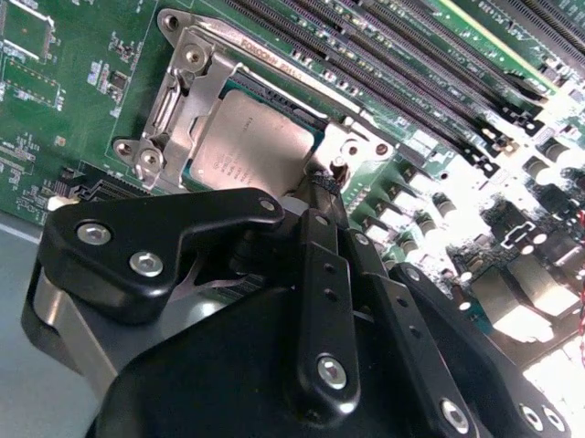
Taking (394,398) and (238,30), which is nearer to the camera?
(394,398)

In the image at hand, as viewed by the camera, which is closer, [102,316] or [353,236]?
[102,316]

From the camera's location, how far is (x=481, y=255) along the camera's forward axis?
0.602ft

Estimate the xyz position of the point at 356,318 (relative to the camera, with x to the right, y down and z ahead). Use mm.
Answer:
(16, 25, 90)

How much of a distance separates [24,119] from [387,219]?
0.527 feet

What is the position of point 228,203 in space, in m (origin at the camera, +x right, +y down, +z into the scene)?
(-0.018, -0.004, 0.106)

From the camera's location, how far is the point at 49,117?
148mm

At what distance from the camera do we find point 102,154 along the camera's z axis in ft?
0.51

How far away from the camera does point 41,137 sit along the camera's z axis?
152 mm

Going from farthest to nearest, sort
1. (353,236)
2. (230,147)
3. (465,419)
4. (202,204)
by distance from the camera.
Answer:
(230,147) → (353,236) → (202,204) → (465,419)

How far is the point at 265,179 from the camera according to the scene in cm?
15.2

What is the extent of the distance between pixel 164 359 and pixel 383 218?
0.405 ft

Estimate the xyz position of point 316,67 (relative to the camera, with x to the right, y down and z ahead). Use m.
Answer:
(0.009, -0.056, 0.135)

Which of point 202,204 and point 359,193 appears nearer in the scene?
point 202,204

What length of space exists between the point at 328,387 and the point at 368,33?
0.12 metres

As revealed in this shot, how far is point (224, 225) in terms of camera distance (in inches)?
3.86

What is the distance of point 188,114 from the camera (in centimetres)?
13.9

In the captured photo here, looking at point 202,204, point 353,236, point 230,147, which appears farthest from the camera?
point 230,147

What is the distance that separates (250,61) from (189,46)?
0.072ft

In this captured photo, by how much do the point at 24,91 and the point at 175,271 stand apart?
0.401ft

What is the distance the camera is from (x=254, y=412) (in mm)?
59

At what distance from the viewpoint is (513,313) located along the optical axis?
0.546 feet

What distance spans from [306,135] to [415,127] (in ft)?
0.15
